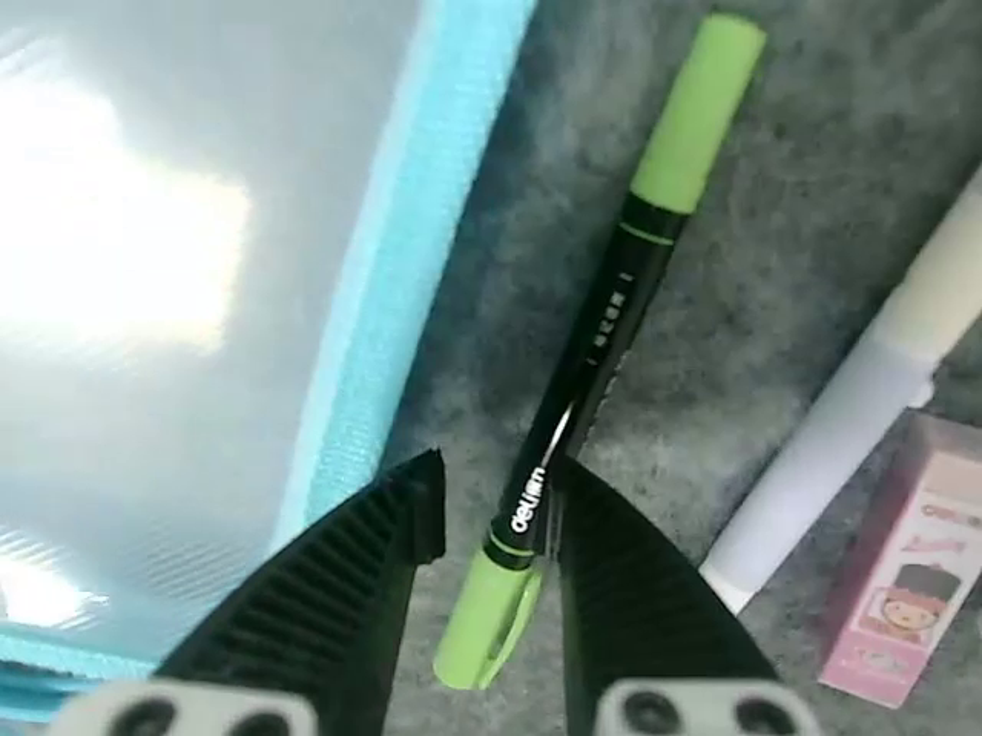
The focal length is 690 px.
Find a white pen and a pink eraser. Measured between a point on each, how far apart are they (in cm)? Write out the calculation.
White pen: pixel (860, 445), depth: about 12.0 cm
Pink eraser: pixel (906, 583), depth: about 12.6 cm
Offset across the image: about 2.8 cm
Depth offset = 12.6 - 12.0 = 0.6 cm
Distance = sqrt(offset across the image^2 + depth offset^2) = sqrt(2.8^2 + 0.6^2) = 2.9 cm
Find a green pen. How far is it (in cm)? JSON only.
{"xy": [599, 328], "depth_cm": 11.5}
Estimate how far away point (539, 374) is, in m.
0.125
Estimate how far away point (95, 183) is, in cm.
11.1
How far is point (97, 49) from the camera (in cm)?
10.2
